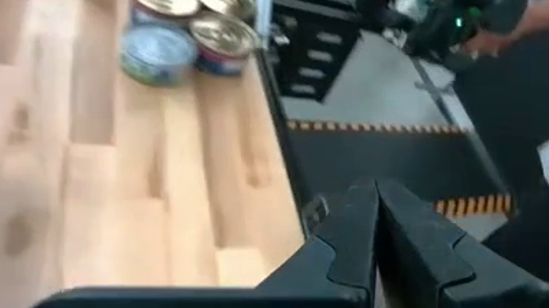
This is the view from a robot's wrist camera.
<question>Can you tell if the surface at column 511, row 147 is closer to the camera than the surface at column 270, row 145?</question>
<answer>no</answer>
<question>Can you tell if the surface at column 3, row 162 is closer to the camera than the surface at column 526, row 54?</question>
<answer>yes</answer>
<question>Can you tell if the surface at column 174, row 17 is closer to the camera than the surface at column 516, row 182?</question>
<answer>yes</answer>
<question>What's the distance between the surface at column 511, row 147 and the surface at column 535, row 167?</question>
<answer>Best guess: 0.16 metres.</answer>
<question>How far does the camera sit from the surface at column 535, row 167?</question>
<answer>1.78 metres from the camera.</answer>
